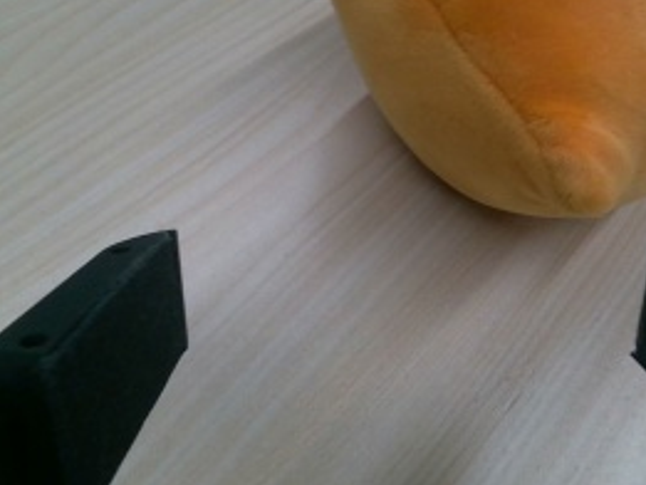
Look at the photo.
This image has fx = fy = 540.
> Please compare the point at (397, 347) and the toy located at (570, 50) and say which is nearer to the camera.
toy located at (570, 50)
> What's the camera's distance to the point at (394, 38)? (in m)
0.136
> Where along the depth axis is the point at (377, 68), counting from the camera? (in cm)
15.1
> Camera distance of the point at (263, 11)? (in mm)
227
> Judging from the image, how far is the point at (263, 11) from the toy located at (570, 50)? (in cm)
15.1
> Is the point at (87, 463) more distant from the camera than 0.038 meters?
Yes
